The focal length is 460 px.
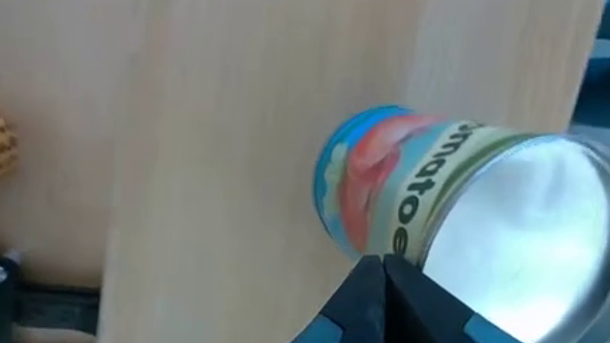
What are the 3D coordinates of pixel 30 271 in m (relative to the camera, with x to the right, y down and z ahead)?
(-0.186, 0.068, 0.317)

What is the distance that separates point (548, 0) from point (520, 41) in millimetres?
22

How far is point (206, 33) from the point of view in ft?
0.556

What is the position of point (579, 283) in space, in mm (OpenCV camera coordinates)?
(82, 33, 129)

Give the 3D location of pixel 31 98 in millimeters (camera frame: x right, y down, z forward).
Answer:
(-169, -45, 296)

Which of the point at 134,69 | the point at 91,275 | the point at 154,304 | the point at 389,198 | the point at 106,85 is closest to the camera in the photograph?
the point at 389,198

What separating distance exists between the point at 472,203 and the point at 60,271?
0.299 meters

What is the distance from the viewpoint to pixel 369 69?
18.7 cm

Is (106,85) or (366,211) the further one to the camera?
(106,85)

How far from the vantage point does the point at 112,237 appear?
7.01 inches

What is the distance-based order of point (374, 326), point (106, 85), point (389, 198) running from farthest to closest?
point (106, 85) → point (389, 198) → point (374, 326)

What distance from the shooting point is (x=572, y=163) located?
0.399 feet

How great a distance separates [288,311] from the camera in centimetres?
20.3

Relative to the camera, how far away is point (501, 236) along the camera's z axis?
0.124 metres

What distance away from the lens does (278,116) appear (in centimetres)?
18.2

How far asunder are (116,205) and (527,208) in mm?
143

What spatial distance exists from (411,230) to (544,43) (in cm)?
14.0

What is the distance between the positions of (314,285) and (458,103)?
103 millimetres

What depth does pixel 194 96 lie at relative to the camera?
173 mm

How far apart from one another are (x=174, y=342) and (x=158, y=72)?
11.0 cm

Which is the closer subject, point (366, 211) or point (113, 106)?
point (366, 211)

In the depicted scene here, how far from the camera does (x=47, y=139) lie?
11.92 inches

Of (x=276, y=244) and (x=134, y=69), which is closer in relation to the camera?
(x=134, y=69)
